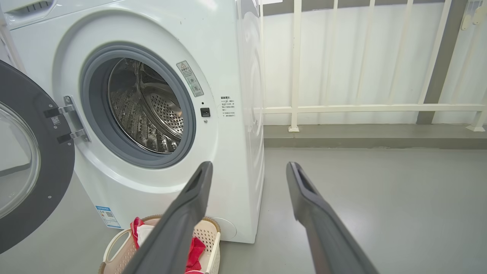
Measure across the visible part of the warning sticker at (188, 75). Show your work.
True span ≈ 8.1 cm
Opposite edges: (181, 62), (200, 95)
Apparent span = √((200 - 181)² + (95 - 62)²) = 38 px
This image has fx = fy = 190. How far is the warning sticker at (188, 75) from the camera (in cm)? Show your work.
Distance from the camera = focal length · true span / apparent span = 190 · 8.1 / 38 = 40.5 cm
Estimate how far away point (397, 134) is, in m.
1.12
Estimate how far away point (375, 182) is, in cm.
83.1
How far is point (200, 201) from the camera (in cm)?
8.1
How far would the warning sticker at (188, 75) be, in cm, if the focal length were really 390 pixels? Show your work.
Distance from the camera = focal length · true span / apparent span = 390 · 8.1 / 38 = 83.1 cm
